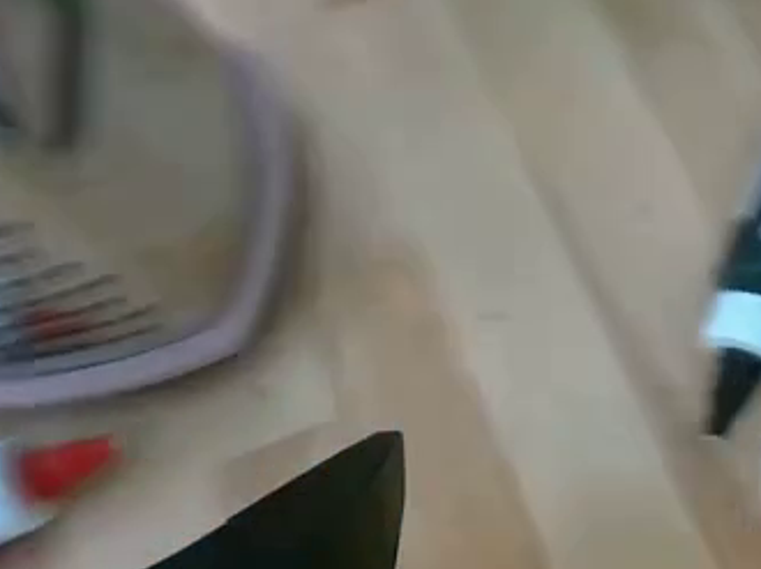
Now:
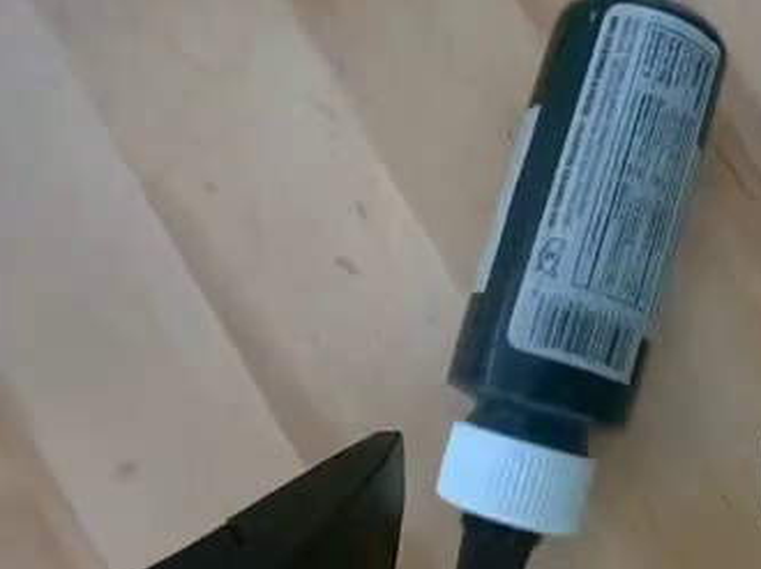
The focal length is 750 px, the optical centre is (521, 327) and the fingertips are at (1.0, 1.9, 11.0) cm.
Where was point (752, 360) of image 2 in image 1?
out of view
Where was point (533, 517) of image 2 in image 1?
out of view
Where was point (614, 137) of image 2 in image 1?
out of view
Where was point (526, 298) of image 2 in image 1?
out of view
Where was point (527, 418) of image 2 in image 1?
out of view
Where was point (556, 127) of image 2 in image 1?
out of view
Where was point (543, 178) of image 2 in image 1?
out of view
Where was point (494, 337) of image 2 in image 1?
[756, 237]
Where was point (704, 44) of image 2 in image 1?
out of view
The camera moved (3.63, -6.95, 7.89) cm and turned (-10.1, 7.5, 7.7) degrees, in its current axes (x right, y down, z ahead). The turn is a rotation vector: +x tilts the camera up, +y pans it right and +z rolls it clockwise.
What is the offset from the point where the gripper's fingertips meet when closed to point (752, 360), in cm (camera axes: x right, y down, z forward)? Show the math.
Same point in image 1: out of view, so can't triangulate
Estimated depth ≈ 15.8 cm
Right of the camera = (x − centre x) × depth ÷ focal length = (752 − 521) × 15.8 ÷ 750 = 4.9 cm
Down from the camera = (y − centre y) × depth ÷ focal length = (360 − 327) × 15.8 ÷ 750 = 0.7 cm
From the fingertips = (right, down, depth) − fingertips = (4.9, 0.7, 15.8) − (1.0, 1.9, 11.0) = (3.9, -1.2, 4.8) cm
If I closed now, would that point be between the fingertips? no
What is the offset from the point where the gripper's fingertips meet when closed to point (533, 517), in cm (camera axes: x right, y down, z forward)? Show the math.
Same point in image 1: out of view, so can't triangulate
Estimated depth ≈ 12.4 cm
Right of the camera = (x − centre x) × depth ÷ focal length = (533 − 521) × 12.4 ÷ 750 = 0.2 cm
Down from the camera = (y − centre y) × depth ÷ focal length = (517 − 327) × 12.4 ÷ 750 = 3.1 cm
From the fingertips = (right, down, depth) − fingertips = (0.2, 3.1, 12.4) − (1.0, 1.9, 11.0) = (-0.8, 1.2, 1.4) cm
If I closed now, would that point be between the fingertips? maybe
